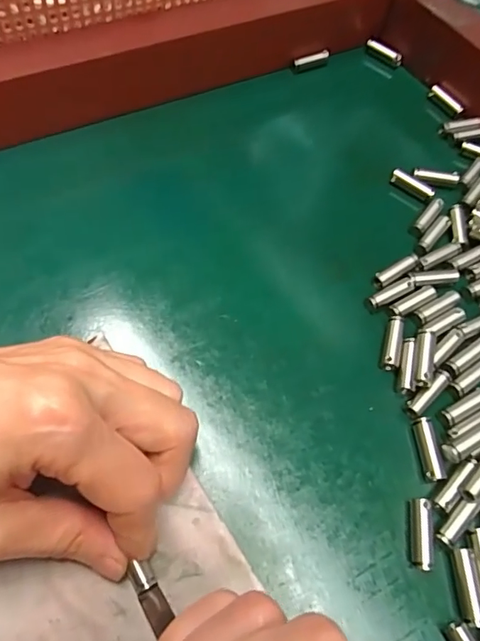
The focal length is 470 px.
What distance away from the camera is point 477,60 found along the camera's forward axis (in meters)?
0.274

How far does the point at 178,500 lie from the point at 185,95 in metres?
0.228

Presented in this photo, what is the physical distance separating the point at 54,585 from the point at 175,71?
25.4 centimetres

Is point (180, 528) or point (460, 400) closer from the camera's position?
point (180, 528)

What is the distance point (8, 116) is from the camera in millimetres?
239

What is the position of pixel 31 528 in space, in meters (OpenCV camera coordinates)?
(-0.063, 0.063, 0.143)

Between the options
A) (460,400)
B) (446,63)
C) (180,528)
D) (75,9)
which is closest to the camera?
(180,528)

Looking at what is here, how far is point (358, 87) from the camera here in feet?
1.111

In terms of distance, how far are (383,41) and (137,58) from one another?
0.166 m

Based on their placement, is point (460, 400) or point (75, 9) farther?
point (75, 9)

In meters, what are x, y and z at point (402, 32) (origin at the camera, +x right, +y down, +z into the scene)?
(0.103, -0.182, 0.300)

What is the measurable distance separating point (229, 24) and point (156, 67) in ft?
0.154

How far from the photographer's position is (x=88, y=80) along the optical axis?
0.243 meters

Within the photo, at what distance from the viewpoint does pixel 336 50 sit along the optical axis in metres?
0.308

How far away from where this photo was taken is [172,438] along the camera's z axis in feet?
0.517

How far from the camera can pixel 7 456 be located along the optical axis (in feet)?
0.407

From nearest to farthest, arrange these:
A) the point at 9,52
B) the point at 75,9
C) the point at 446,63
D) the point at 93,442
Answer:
1. the point at 93,442
2. the point at 9,52
3. the point at 75,9
4. the point at 446,63

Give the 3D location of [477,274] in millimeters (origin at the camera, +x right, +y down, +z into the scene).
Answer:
(117, -23, 233)

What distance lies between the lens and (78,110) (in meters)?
0.255

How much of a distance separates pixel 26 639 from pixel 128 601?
0.033 m

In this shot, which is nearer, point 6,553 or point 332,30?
point 6,553

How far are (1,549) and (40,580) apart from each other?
0.110ft

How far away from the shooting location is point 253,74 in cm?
29.4
